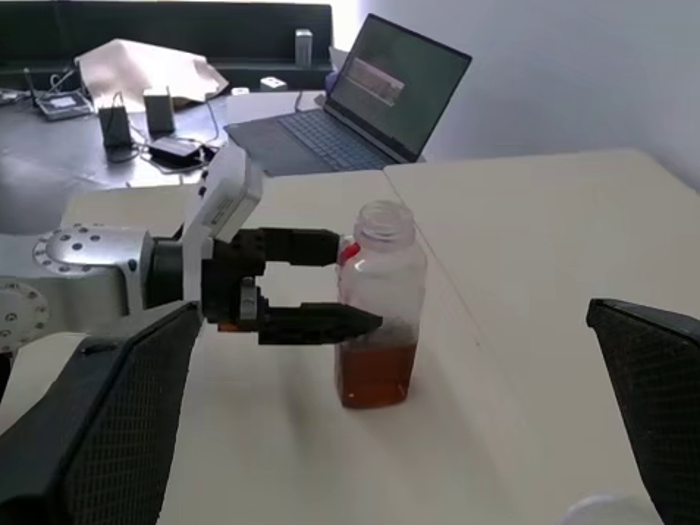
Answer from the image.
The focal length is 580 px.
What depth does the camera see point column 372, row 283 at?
0.346 metres
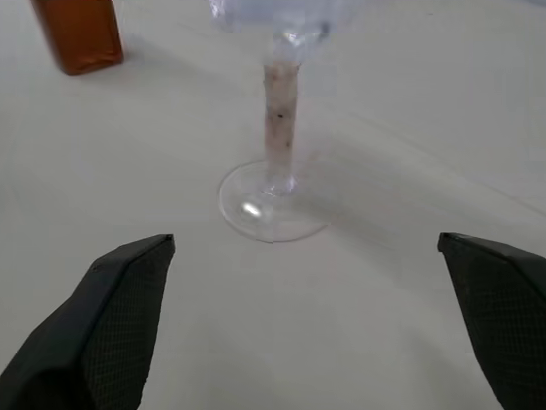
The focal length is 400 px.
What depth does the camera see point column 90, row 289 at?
0.067 metres
